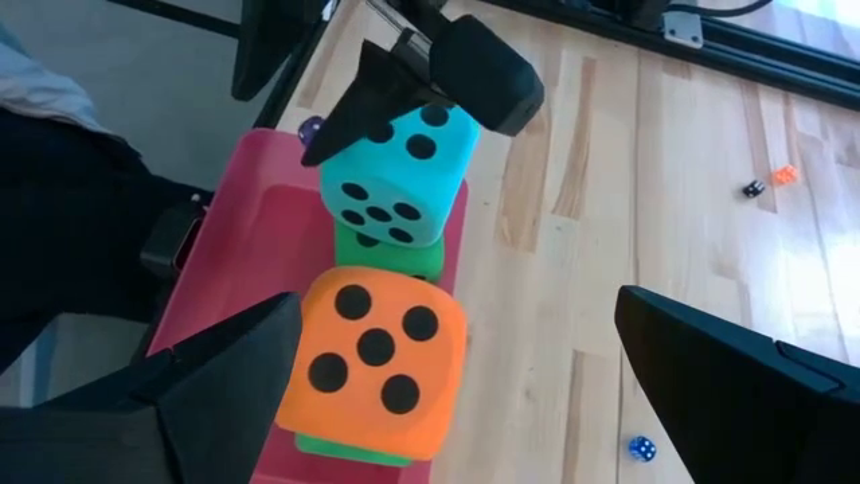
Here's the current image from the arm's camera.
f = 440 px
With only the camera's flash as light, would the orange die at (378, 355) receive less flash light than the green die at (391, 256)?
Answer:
no
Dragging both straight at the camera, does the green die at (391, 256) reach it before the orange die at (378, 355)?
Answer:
no
